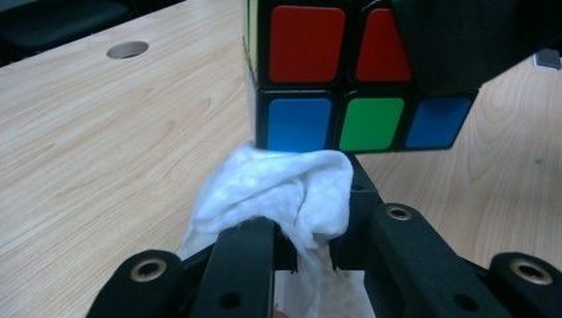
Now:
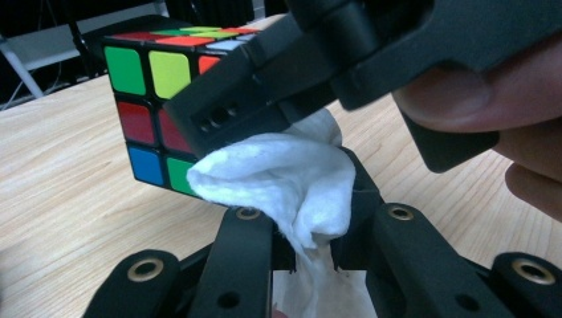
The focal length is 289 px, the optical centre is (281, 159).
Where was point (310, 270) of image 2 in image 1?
moved
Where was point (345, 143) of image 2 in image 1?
hidden
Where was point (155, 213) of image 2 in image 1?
[113, 186]
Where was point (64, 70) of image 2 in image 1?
out of view
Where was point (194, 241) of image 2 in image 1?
[156, 205]
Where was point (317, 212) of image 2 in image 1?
moved
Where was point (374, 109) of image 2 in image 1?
hidden
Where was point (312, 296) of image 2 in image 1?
moved
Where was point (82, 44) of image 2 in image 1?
out of view
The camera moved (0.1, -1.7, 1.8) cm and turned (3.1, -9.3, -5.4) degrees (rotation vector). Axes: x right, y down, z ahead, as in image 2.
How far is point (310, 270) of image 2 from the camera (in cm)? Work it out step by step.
In image 1: it moved, so can't triangulate
Depth ≈ 9.6 cm
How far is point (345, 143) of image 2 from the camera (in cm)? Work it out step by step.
In image 1: hidden, so can't triangulate
Depth ≈ 23.7 cm
